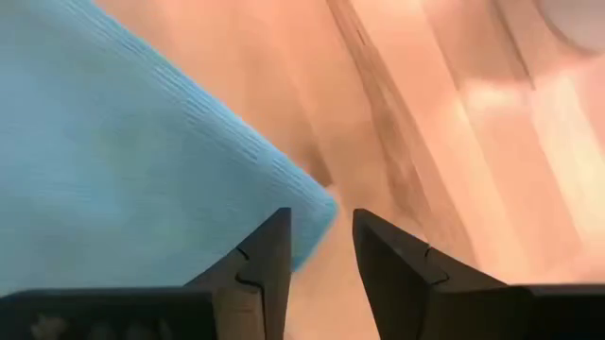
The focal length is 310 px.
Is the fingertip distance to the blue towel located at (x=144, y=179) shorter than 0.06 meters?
No.
